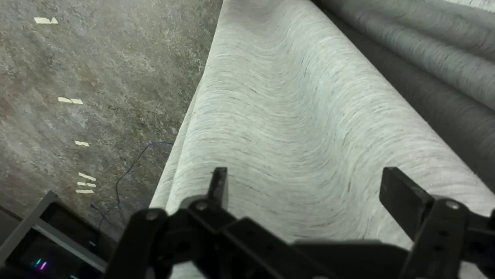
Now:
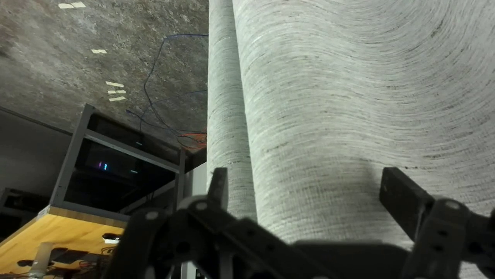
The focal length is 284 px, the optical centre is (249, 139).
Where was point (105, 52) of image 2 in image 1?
[87, 145]
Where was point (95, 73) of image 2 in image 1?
[70, 163]
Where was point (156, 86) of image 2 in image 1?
[128, 186]
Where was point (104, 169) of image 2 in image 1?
[40, 268]
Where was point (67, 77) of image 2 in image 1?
[40, 161]
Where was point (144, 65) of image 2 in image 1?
[122, 164]
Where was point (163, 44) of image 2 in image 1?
[146, 148]
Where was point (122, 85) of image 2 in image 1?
[94, 179]
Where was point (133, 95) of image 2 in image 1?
[103, 191]
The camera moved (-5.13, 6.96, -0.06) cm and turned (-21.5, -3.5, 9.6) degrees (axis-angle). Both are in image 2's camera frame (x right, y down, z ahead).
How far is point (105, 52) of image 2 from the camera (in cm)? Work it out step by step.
Same point in image 1: (87, 145)
Lens distortion: small
With the camera's turn undone = (87, 145) rotated by (21.5, 3.5, -9.6) degrees = (97, 63)
Parallax in y = 63 - 52 = 11 px
Pixels from centre = 63 - 139 = -76 px
Depth = (focal length * move down - pixels from centre * move ahead) / parallax = (284 * 6.96 - (-76) * (-0.06)) / 11 = (1976.64 - 4.56) / 11 = 1972.08 / 11 = 179.3 cm
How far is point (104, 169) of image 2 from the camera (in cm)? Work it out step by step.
Same point in image 1: (40, 268)
Lens distortion: small
With the camera's turn undone = (40, 268) rotated by (21.5, 3.5, -9.6) degrees = (98, 178)
Parallax in y = 178 - 169 = 9 px, too small to triangulate
Estimated depth: about 189.2 cm
